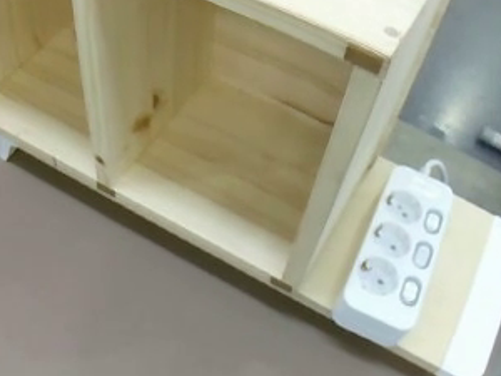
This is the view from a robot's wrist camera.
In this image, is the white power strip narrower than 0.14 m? yes
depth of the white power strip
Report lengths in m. 0.545
